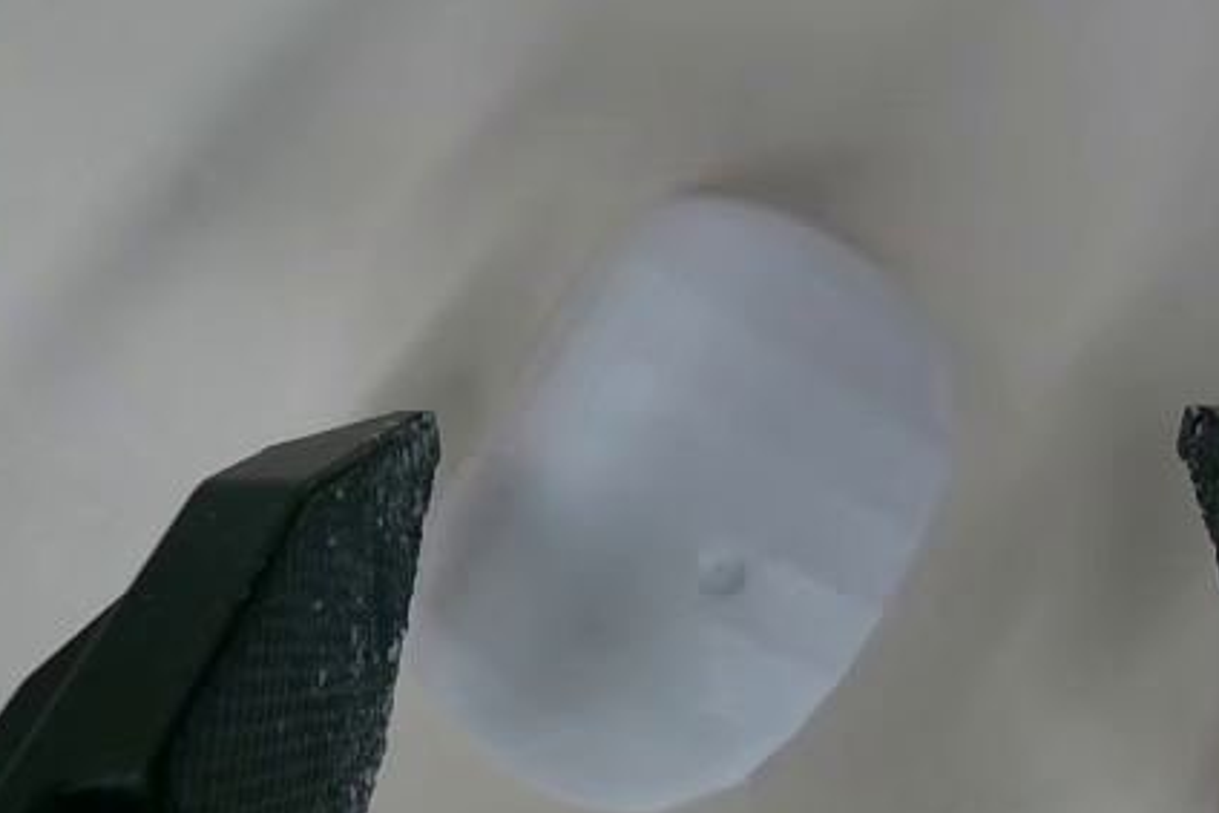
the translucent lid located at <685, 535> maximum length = 6 centimetres
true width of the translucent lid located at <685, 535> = 4 centimetres
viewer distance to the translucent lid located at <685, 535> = 10 centimetres
